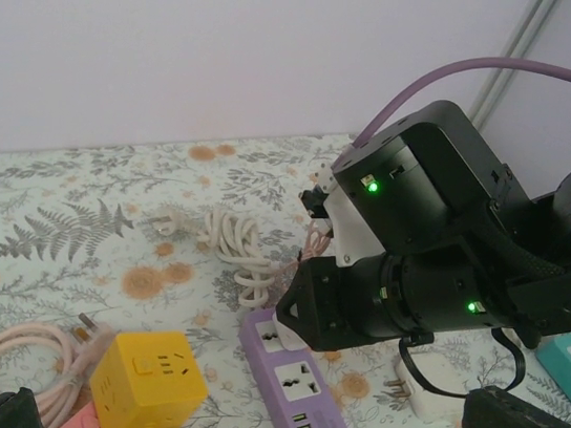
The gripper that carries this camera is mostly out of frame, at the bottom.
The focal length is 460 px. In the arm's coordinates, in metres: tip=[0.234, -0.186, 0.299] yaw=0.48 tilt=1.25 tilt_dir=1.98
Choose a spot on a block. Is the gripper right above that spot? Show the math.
Block: pixel (147, 382)
Spot straight below the gripper: below the image
Gap right in the image: about -0.031 m
Gap up in the image: about 0.115 m
Image right, in the arm's axes = (cos(yaw), sin(yaw)) = (cos(0.48), sin(0.48)) = (0.887, 0.462)
Image up, in the arm's axes = (-sin(yaw), cos(yaw)) = (-0.462, 0.887)
Move = gap right * image right + gap up * image up = -0.031 * (0.887, 0.462) + 0.115 * (-0.462, 0.887) = (-0.081, 0.088) m
Goal = tip + move = (0.234, -0.186) + (-0.081, 0.088) = (0.153, -0.098) m
Distance to move = sqrt((-0.081)^2 + 0.088^2) = 0.120 m
Lined up (within 0.02 m)? 0.120 >= 0.02, so no
